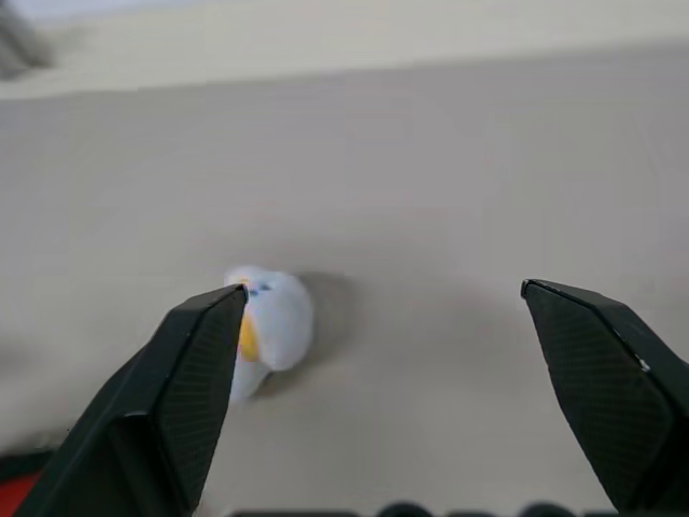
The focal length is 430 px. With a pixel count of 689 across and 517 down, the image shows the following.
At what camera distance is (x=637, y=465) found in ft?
0.217

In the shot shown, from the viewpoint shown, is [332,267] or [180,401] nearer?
[180,401]

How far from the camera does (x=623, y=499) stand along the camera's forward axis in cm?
6.9

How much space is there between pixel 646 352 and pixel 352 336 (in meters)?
0.136

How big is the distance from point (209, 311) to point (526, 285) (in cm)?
7.6

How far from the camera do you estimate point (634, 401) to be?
0.218ft

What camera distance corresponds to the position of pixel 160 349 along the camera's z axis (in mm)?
69

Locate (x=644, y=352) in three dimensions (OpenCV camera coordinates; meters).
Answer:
(0.049, 0.015, 0.067)

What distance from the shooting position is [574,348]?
84 mm

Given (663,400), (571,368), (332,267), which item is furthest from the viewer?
(332,267)

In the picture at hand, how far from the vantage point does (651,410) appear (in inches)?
2.47

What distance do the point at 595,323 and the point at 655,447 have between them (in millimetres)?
21

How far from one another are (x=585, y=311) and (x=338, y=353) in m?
0.124

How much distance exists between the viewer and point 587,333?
0.079 m

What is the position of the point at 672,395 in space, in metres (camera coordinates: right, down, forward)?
(0.048, 0.020, 0.060)

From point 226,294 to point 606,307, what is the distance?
7.6cm

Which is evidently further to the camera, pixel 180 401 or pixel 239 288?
pixel 239 288

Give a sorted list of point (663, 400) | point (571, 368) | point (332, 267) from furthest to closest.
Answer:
1. point (332, 267)
2. point (571, 368)
3. point (663, 400)

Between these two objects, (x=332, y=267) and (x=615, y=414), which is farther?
(x=332, y=267)

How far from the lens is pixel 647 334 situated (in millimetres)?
71

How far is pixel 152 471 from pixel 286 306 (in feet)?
0.405

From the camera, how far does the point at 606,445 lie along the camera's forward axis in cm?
7.4

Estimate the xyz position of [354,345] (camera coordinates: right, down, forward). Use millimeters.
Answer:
(7, 39, 191)
